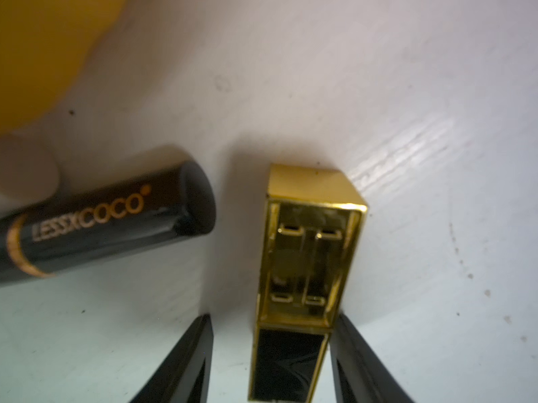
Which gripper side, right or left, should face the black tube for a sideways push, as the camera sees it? left
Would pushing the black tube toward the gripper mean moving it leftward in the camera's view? no
